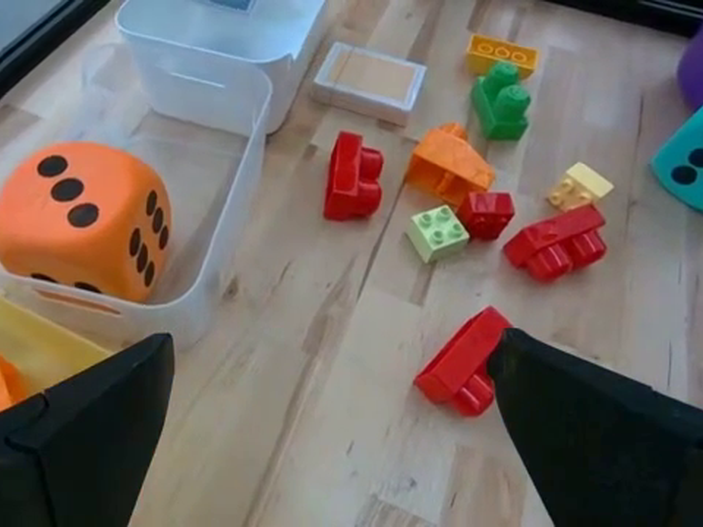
If the image were flipped top to bottom before planning, on which side, right or left, would the orange die at 81,217 appear? -> Left.
To tow the orange block at 451,173 farther from the orange die at 81,217, which way should the robot drag it, right or left? -> Right.
